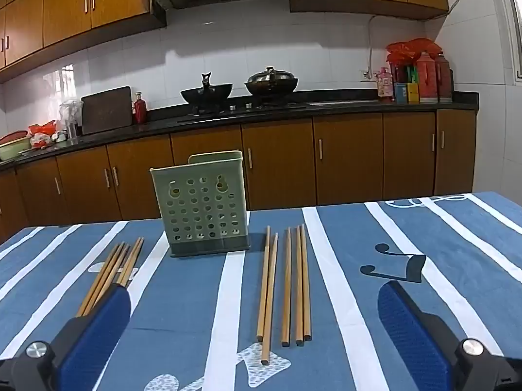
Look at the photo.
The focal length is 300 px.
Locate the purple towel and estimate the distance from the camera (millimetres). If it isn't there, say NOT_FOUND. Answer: NOT_FOUND
